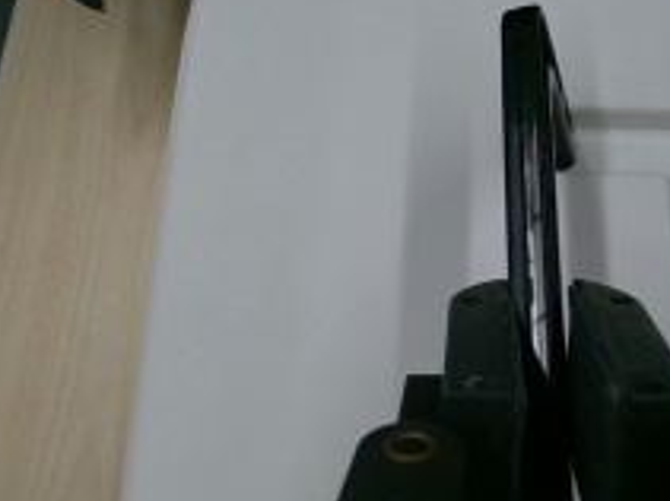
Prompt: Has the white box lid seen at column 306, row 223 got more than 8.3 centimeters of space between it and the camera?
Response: yes

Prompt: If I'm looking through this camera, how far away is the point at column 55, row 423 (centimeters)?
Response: 29.7 centimeters

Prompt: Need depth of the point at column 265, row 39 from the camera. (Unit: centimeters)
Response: 17.7 centimeters

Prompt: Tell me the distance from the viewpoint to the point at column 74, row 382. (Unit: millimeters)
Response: 302 millimeters

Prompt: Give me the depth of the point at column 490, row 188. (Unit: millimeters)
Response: 156 millimeters

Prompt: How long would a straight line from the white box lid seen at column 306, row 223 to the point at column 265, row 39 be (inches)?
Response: 2.0 inches

